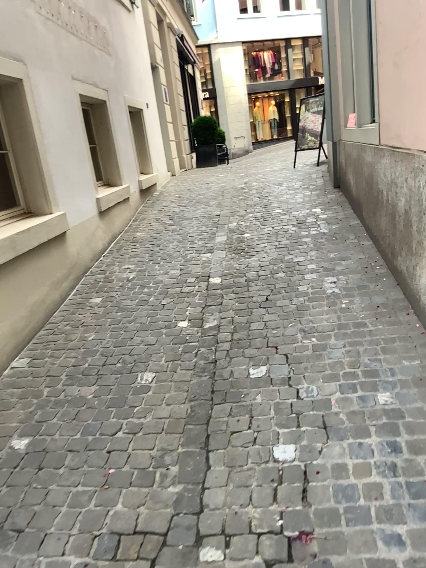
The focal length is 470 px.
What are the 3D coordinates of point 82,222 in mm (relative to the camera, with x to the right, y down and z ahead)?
(-1272, -547, 4609)

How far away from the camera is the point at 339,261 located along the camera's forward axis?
12.7 ft

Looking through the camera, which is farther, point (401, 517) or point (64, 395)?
point (64, 395)

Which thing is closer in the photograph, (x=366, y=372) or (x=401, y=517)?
(x=401, y=517)

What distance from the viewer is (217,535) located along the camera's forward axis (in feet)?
5.49

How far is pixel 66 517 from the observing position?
1831mm

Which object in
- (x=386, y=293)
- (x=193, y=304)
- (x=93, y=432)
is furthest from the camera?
(x=193, y=304)

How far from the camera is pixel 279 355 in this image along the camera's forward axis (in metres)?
2.71

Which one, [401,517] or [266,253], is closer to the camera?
[401,517]

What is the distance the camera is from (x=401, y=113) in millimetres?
3008

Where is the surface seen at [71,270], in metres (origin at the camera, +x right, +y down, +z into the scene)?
(-1.21, -0.06, 4.05)

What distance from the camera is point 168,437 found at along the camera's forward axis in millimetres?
2205

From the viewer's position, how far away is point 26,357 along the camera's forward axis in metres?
3.05

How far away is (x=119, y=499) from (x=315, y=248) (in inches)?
116

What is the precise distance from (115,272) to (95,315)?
879 mm

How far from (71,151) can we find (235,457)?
347 centimetres

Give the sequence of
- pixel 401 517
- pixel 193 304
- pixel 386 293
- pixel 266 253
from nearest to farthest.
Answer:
pixel 401 517
pixel 386 293
pixel 193 304
pixel 266 253

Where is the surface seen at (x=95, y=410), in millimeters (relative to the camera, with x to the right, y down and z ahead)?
(-609, 693, 2457)

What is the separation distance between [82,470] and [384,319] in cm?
190

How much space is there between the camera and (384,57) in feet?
9.76

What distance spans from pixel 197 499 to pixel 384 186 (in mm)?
2505

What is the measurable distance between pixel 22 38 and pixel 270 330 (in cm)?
296

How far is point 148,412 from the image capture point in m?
2.40
